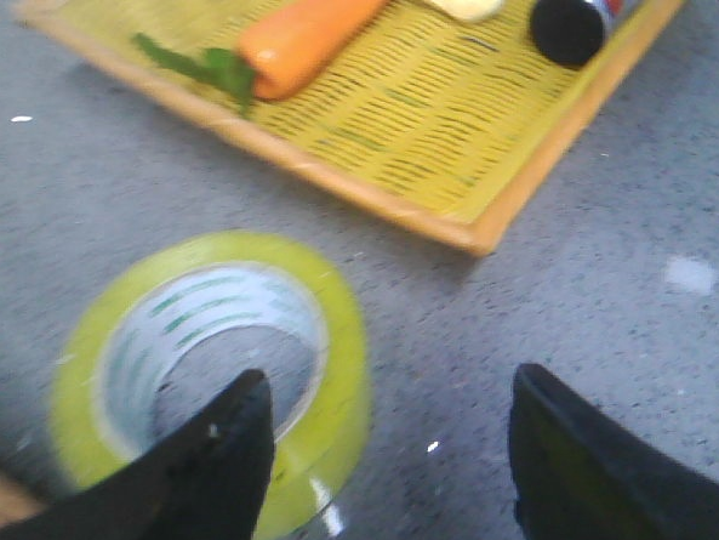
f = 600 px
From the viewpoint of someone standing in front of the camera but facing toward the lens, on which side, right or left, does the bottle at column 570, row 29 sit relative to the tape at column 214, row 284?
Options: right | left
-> left
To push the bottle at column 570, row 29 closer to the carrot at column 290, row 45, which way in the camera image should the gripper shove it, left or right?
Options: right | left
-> left
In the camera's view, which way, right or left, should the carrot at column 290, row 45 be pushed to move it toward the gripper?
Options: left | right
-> right
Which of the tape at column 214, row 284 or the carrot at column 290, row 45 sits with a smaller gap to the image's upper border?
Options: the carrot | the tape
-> the carrot
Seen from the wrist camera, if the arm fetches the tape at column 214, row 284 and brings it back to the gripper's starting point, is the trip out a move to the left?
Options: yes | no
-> yes
